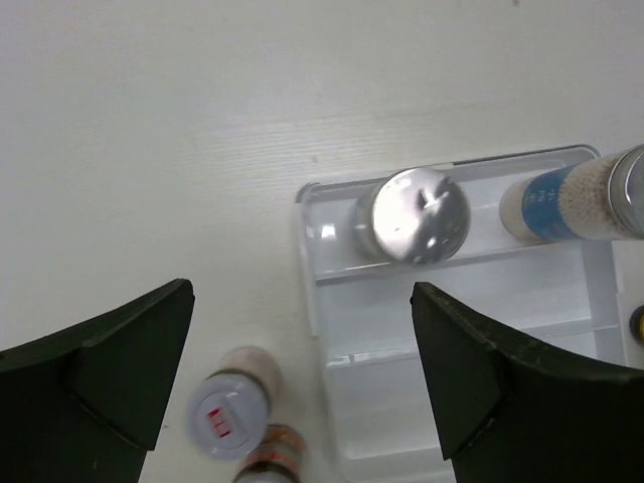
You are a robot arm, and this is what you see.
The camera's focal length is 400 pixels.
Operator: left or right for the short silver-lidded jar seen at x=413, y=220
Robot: right
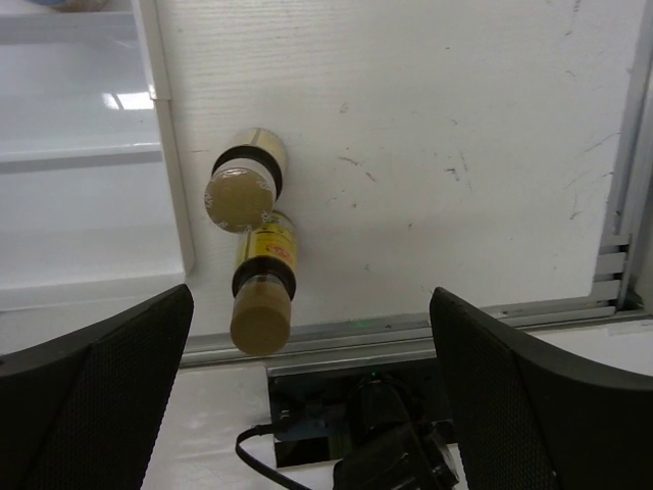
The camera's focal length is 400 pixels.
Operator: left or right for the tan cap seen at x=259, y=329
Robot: left
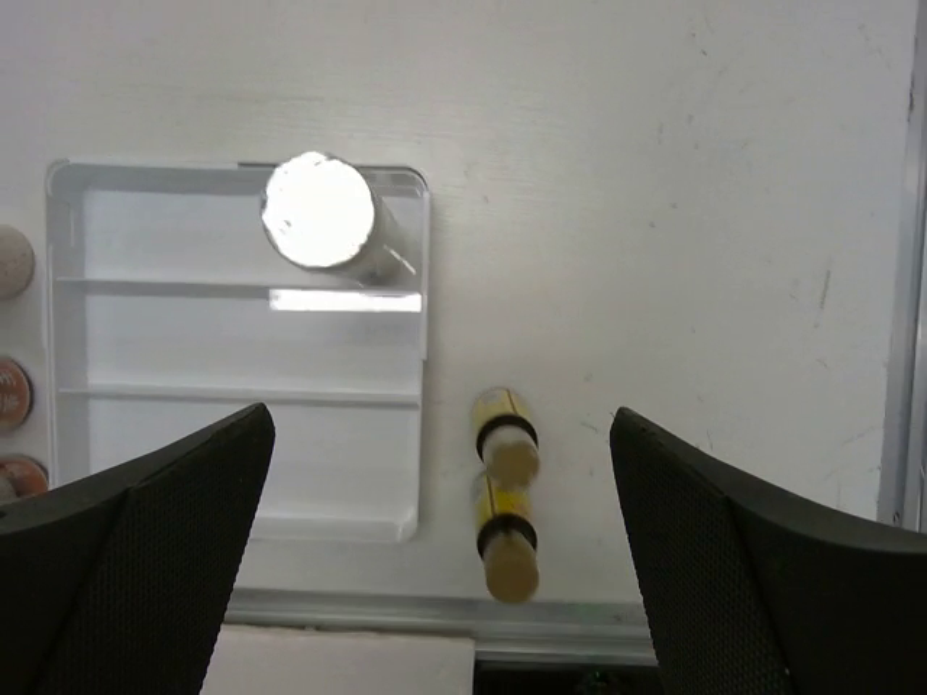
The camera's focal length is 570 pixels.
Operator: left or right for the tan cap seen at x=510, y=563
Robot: right
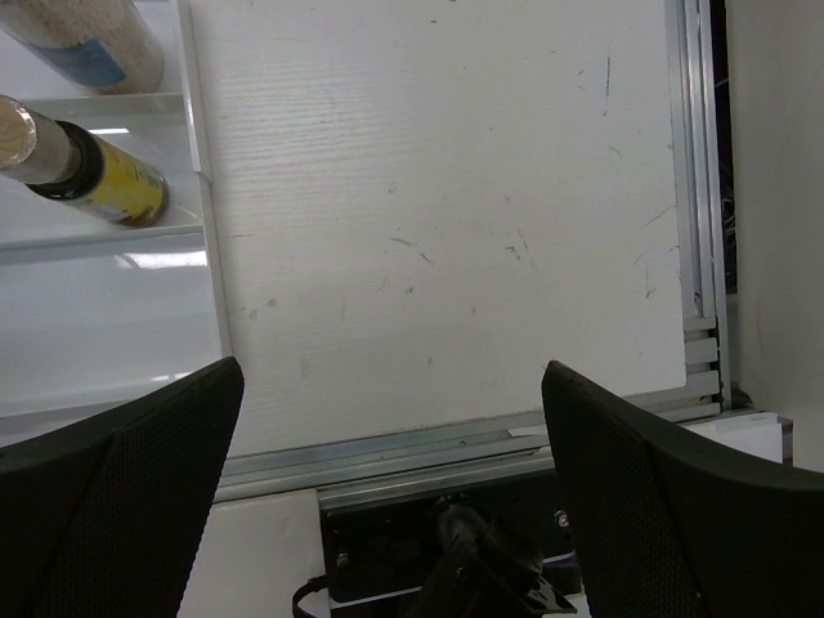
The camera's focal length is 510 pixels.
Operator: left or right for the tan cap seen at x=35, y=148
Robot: left
